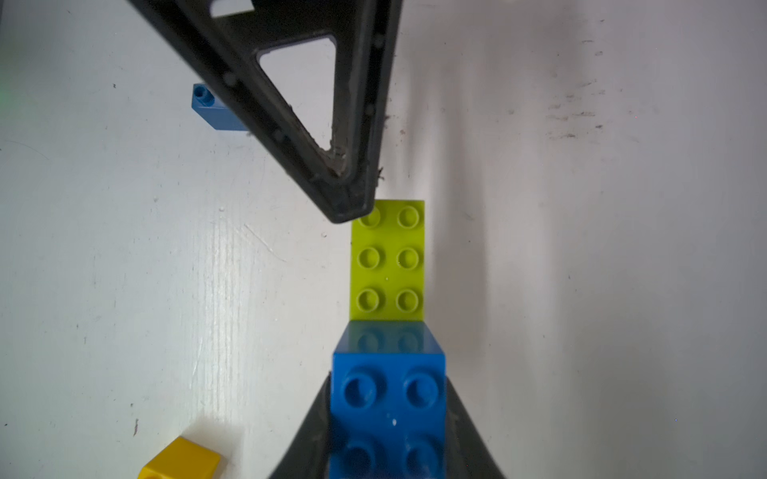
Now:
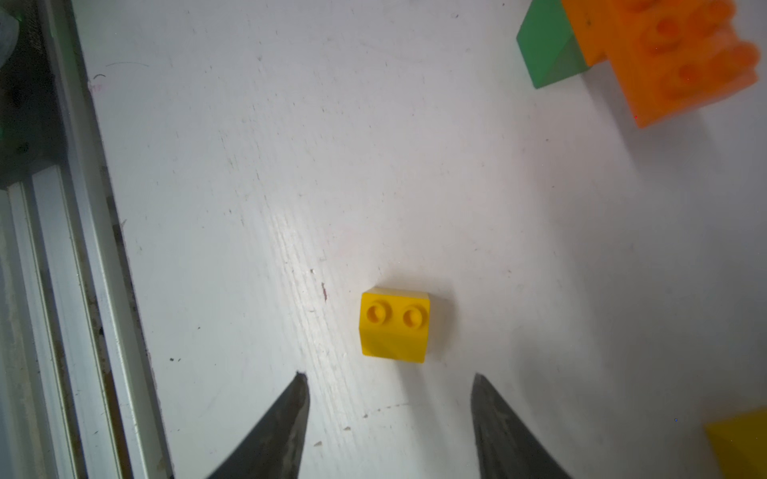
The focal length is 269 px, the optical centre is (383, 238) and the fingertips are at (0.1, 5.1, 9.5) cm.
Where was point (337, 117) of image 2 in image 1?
[203, 280]
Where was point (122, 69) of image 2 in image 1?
[23, 150]
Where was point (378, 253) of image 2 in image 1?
[194, 408]
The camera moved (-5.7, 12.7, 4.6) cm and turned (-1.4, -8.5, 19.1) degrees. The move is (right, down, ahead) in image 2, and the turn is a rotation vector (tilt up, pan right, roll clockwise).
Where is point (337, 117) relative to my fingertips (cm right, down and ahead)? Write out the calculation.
Match in image 1: (203, 280)
Lens distortion: small
Without the rotation = (203, 280) rotated by (1.4, 8.5, -19.1) degrees = (276, 316)
Shift in y = 316 − 117 = 199 px
Pixels from centre = 316 − 238 = 78 px
Depth = (focal length × move down − pixels from centre × move ahead) ÷ shift = (269 × 12.7 − 78 × 4.6) ÷ 199 = (3416.3 − 358.8) ÷ 199 = 3057.5 ÷ 199 = 15.4 cm
Right of the camera ≈ -2.6 cm
Down from the camera ≈ -6.5 cm
Offset = (right, down, depth) − fingertips = (-2.6, -6.5, 15.4) − (0.1, 5.1, 9.5) = (-2.7, -11.6, 5.9) cm
Is that point where the fingertips would close? no
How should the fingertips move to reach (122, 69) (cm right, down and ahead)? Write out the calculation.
Match in image 1: (23, 150)
Lens distortion: small
Without the rotation = (23, 150) rotated by (1.4, 8.5, -19.1) degrees = (108, 255)
Shift in y = 255 − 69 = 186 px
Pixels from centre = 255 − 238 = 17 px
Depth = (focal length × move down − pixels from centre × move ahead) ÷ shift = (269 × 12.7 − 17 × 4.6) ÷ 186 = (3416.3 − 78.2) ÷ 186 = 3338.1 ÷ 186 = 17.9 cm
Right of the camera ≈ -17.5 cm
Down from the camera ≈ -10.5 cm
Offset = (right, down, depth) − fingertips = (-17.5, -10.5, 17.9) − (0.1, 5.1, 9.5) = (-17.6, -15.6, 8.4) cm
Is that point where the fingertips would close? no
